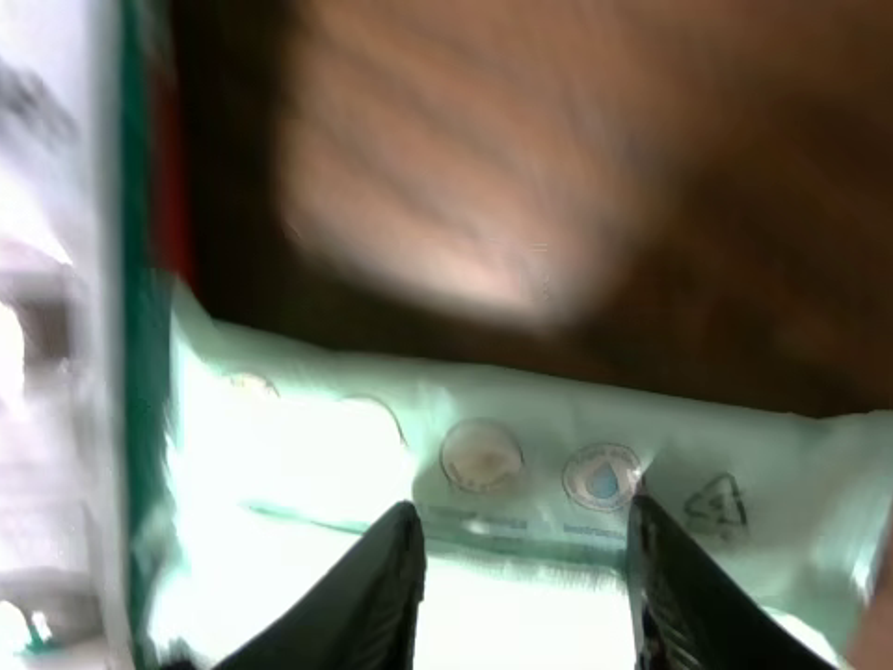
the teal packet seen at (319, 436) forward separation from the jaw tips along the gripper's pointing direction ... 1.4 centimetres.
alignment offset from the tool axis to the teal packet seen at (319, 436) ... 3.3 centimetres left / 1.2 centimetres up.
